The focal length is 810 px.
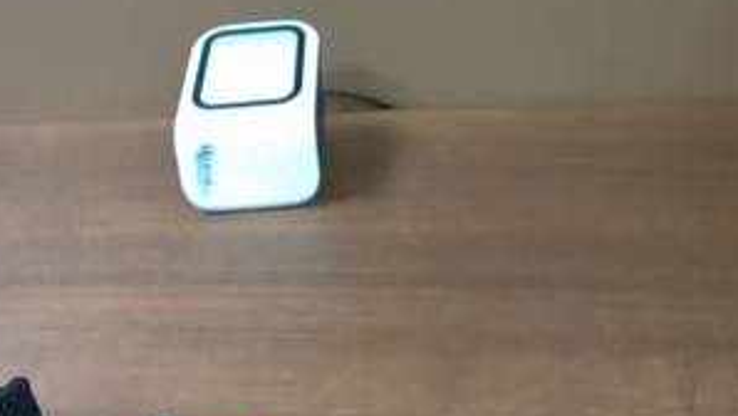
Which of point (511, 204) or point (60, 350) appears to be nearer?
point (60, 350)

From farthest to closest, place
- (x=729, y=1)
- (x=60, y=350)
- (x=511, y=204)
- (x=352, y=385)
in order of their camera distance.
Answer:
(x=729, y=1)
(x=511, y=204)
(x=60, y=350)
(x=352, y=385)

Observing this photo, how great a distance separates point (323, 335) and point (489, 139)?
0.23m

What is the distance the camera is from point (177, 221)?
52.9cm

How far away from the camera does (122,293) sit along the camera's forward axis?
467 millimetres

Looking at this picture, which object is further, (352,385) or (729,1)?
(729,1)

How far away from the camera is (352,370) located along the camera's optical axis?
388mm

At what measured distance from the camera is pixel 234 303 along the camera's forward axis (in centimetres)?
44.4

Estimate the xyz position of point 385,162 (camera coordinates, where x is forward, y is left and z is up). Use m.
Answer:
(0.568, -0.012, 0.033)

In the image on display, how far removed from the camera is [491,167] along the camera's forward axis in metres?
0.54

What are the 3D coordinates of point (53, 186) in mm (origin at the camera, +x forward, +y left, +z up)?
(592, 224, 16)

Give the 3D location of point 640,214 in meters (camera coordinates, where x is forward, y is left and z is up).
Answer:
(0.471, -0.162, -0.004)

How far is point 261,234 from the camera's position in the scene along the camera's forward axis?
1.657 ft

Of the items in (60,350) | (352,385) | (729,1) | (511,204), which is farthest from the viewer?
(729,1)

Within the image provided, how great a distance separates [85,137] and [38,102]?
0.225 feet

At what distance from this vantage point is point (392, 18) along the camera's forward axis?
1.979 ft

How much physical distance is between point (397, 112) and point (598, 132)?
0.523 feet

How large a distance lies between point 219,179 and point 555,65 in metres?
0.27

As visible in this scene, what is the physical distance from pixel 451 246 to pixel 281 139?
0.13 m

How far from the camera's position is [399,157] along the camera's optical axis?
569mm

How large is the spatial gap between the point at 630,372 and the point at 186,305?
0.23m

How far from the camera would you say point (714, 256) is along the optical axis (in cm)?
42.9

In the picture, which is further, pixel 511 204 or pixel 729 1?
pixel 729 1
